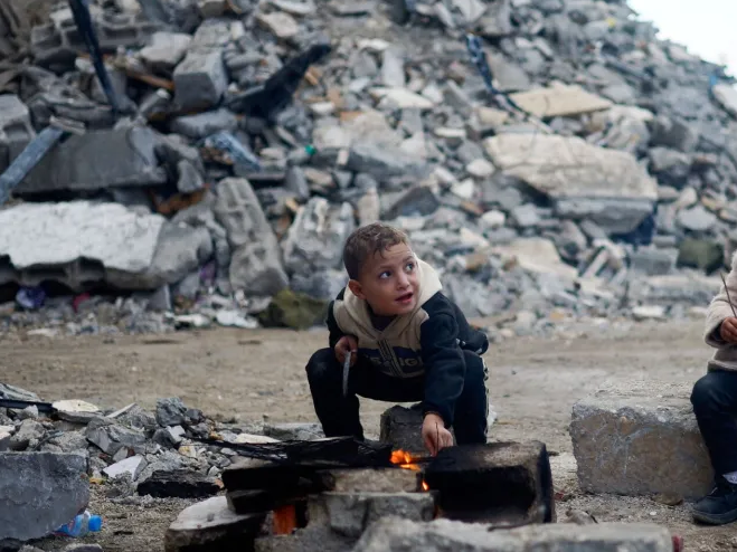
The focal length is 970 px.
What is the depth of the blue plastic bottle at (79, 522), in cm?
338.9
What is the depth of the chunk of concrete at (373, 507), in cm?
261.3
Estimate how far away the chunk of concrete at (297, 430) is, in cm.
468.0
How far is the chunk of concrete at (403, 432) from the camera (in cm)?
362.3
